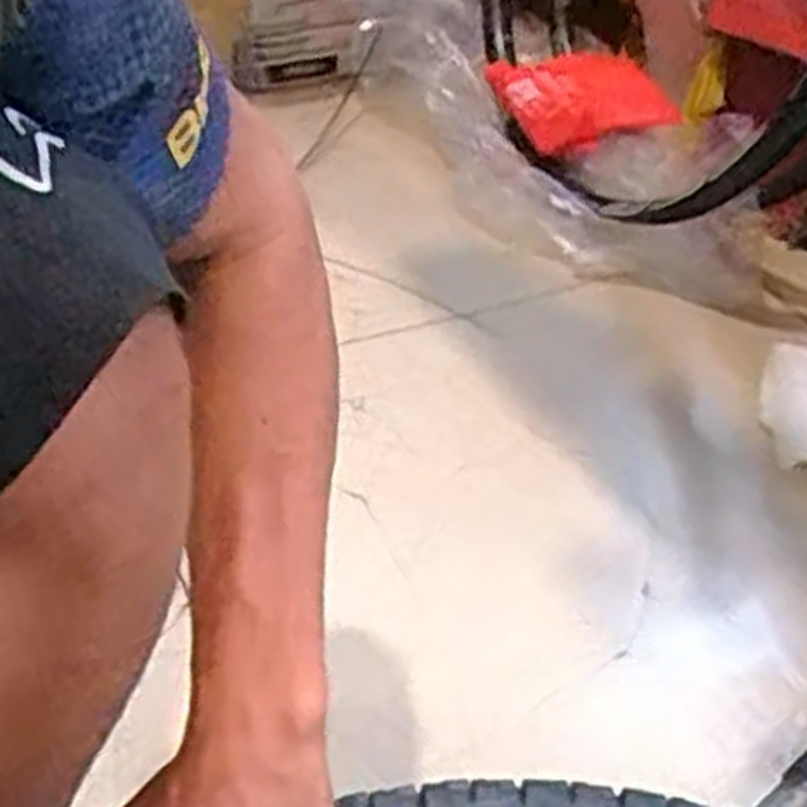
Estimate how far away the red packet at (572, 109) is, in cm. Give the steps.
Edges: (485, 69), (680, 121)
Physical span ≈ 21.5 cm
Apparent span = √((680 - 485)² + (121 - 69)²) = 202 px
Focal length ≈ 1170 px
Depth = focal length × physical span / apparent span = 1170 × 21.5 / 202 = 124.5 cm
